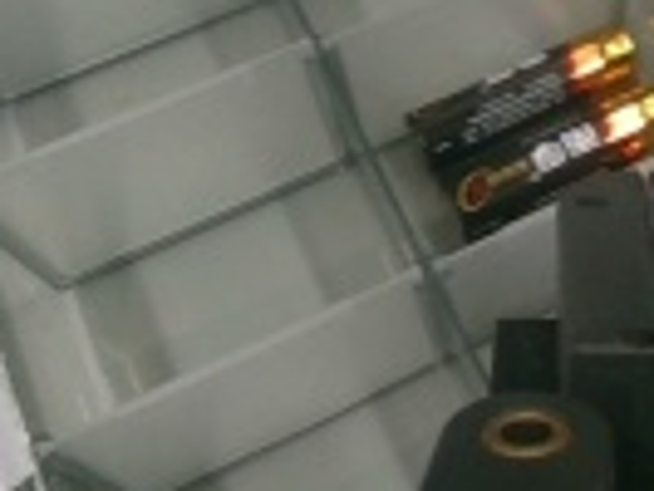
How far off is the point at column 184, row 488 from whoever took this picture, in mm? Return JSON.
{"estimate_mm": 206}
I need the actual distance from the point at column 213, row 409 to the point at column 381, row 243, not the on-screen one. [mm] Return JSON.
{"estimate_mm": 55}
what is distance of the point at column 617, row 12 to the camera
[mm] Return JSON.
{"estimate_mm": 213}
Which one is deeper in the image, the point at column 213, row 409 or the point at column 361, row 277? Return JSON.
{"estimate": "point at column 361, row 277"}
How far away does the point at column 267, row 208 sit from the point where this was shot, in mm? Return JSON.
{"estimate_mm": 228}
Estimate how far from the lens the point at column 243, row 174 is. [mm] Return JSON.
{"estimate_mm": 217}
